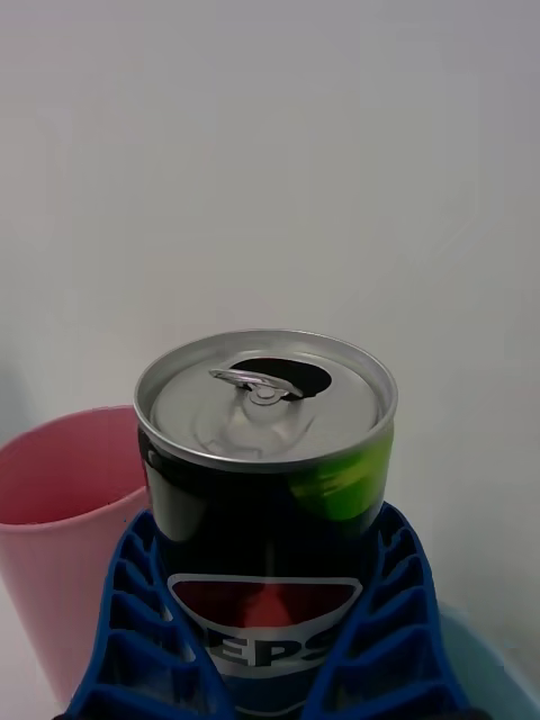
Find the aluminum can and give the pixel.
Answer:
(266, 483)

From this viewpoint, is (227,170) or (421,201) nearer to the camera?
(421,201)

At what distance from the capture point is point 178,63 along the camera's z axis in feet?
0.94

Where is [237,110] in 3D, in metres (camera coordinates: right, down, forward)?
(-0.017, -0.154, 0.267)

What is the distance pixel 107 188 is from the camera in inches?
15.17

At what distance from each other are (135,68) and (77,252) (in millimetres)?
206

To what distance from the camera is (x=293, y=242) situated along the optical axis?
0.27 metres

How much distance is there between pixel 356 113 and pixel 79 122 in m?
0.28

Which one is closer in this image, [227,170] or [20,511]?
[227,170]

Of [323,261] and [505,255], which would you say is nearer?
[505,255]

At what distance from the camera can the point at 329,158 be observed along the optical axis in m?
0.24

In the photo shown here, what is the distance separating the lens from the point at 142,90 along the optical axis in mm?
316

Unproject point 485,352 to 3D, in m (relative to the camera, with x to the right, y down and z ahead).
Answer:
(0.111, -0.005, 0.223)

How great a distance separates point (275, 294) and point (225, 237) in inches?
2.17

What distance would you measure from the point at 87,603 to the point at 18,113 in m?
0.47

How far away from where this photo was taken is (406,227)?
228mm

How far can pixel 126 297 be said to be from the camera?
42.4cm

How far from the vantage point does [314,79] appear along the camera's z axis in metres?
0.23
